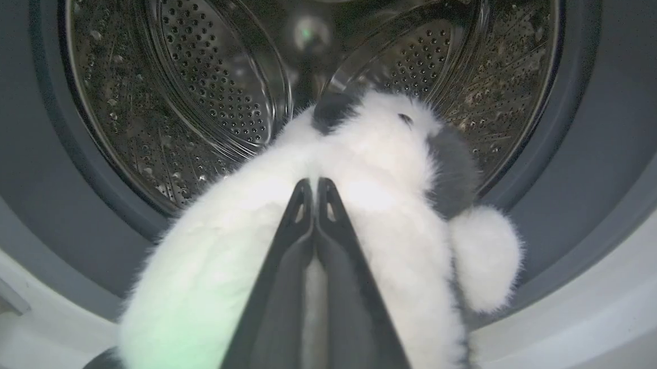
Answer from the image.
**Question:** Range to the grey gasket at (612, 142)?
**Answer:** ~13.2 cm.

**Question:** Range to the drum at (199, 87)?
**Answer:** ~44.0 cm.

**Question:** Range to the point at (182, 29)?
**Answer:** ~38.9 cm.

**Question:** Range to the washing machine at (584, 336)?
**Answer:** ~20.3 cm.

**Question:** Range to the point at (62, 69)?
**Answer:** ~15.2 cm.

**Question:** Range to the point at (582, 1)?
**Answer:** ~12.7 cm.

